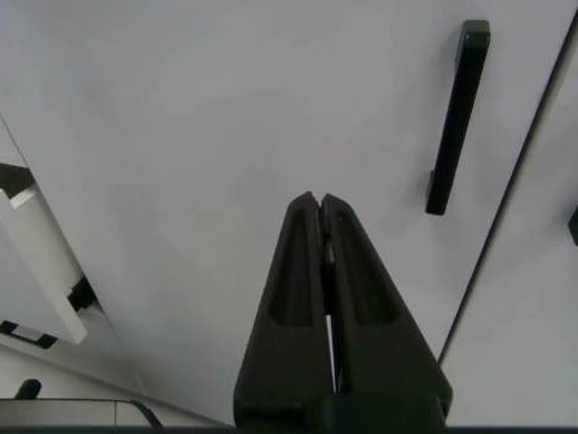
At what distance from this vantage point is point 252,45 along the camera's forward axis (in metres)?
0.20

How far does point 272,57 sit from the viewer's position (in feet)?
0.67

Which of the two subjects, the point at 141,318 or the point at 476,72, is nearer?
the point at 476,72

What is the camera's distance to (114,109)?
267 millimetres

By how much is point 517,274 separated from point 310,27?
190mm

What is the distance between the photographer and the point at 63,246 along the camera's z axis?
1.381 feet

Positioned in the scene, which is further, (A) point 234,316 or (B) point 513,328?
(A) point 234,316

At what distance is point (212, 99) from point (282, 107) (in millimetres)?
45

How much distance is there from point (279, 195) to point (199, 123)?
6.9 centimetres

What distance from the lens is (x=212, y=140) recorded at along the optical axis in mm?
253

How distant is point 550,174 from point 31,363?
910 millimetres

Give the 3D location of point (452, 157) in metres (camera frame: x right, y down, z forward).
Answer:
(0.079, -0.029, 0.188)

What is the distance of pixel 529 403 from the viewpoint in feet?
1.03

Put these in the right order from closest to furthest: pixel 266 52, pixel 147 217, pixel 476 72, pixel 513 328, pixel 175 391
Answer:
pixel 476 72 → pixel 266 52 → pixel 513 328 → pixel 147 217 → pixel 175 391

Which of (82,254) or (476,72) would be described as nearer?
(476,72)

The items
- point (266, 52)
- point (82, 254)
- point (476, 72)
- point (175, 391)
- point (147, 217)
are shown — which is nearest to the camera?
point (476, 72)

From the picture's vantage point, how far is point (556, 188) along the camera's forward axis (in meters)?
0.20

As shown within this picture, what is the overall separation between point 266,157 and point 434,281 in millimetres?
139

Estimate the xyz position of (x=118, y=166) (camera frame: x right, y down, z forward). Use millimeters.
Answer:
(-131, -38, 303)

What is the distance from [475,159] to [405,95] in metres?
0.05

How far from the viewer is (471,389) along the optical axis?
328mm

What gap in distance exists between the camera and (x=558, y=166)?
0.19m

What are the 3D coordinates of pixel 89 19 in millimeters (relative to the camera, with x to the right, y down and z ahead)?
(-117, -116, 230)
